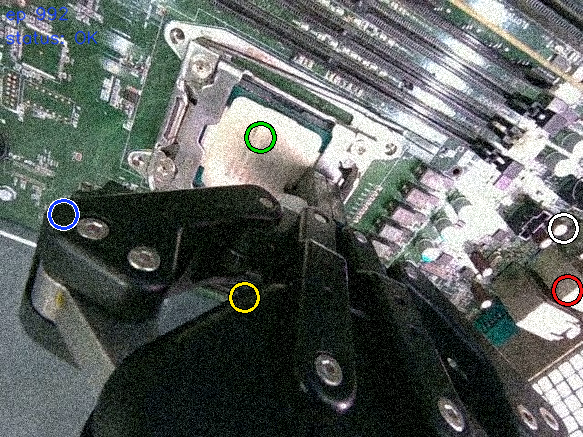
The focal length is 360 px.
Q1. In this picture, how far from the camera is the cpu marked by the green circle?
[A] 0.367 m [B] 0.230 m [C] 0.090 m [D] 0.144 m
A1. D

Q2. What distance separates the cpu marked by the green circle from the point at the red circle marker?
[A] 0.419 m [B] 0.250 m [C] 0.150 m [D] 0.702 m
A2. C

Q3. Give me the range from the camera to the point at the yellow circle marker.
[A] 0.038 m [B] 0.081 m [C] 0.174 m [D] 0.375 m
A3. B

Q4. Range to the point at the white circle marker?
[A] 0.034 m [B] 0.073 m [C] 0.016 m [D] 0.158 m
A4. D

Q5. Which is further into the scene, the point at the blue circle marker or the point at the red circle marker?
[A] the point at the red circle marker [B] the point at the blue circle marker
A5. A

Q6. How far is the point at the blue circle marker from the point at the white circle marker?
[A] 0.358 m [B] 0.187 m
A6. B

